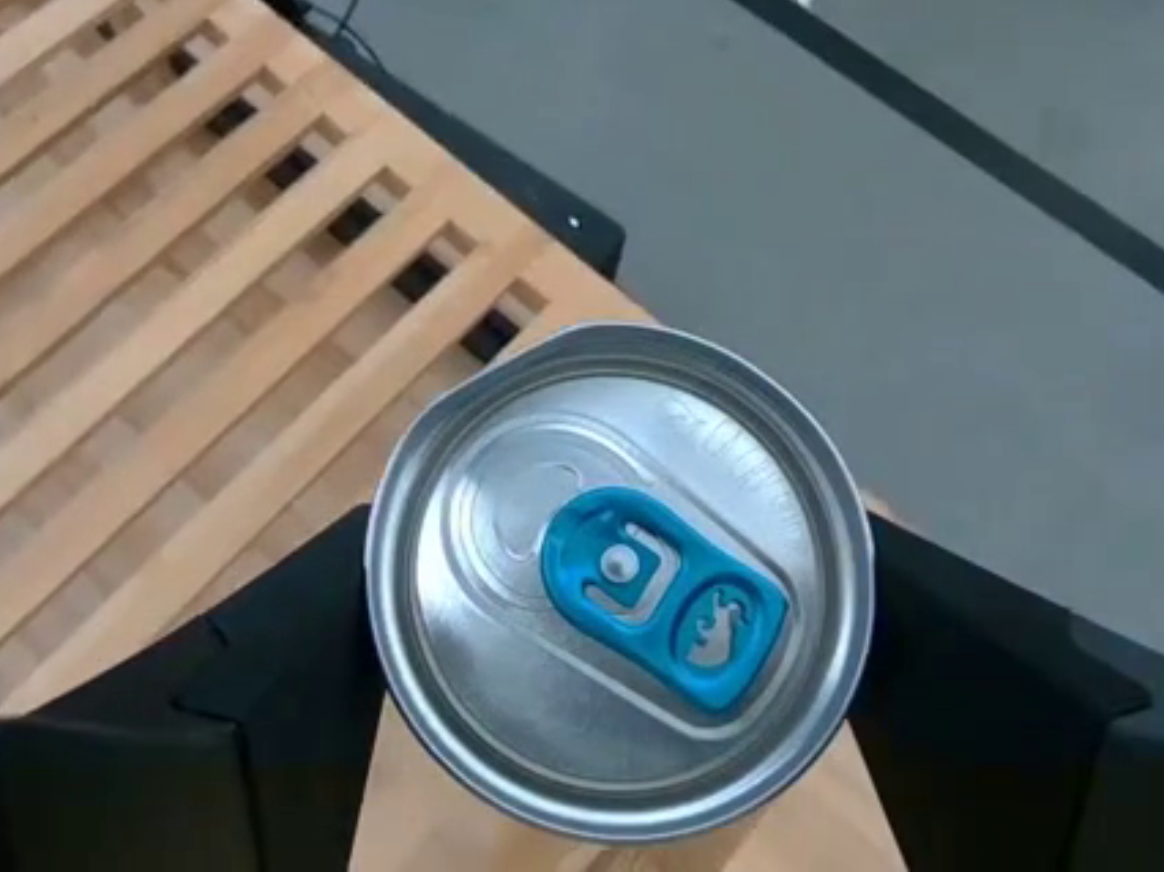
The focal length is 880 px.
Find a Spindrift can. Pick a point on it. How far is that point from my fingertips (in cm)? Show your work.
Where the fingertips would meet: at (614, 537), depth ≈ 10.9 cm
Spindrift can: at (621, 539), depth ≈ 8.5 cm
Forward = object depth - fingertip depth = 8.5 - 10.9 = -2.4 cm
Right of the fingertips ≈ -0.2 cm
Down from the fingertips ≈ -0.4 cm
Straight-line distance = √(forward² + right² + down²) = √((-2.4)² + (-0.2)² + (-0.4)²) = 2.4 cm
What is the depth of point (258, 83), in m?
0.28
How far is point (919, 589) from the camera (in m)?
0.08
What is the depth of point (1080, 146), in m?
1.44
